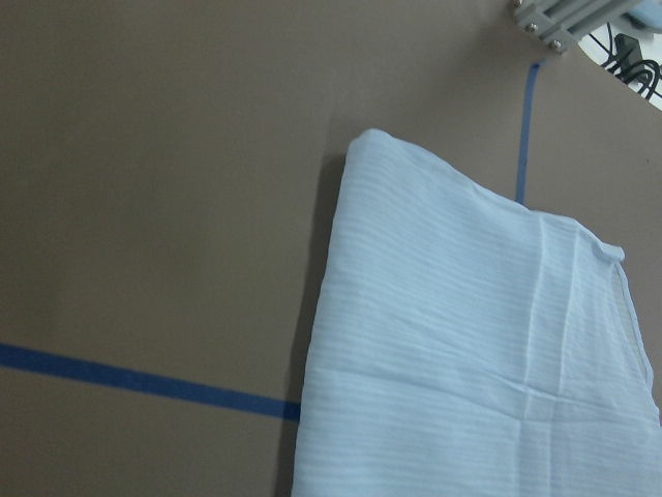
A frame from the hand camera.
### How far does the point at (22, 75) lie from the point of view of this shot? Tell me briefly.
About 240 mm.

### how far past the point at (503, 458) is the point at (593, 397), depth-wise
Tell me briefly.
It's 58 mm farther away.

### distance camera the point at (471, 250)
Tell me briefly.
About 363 mm.

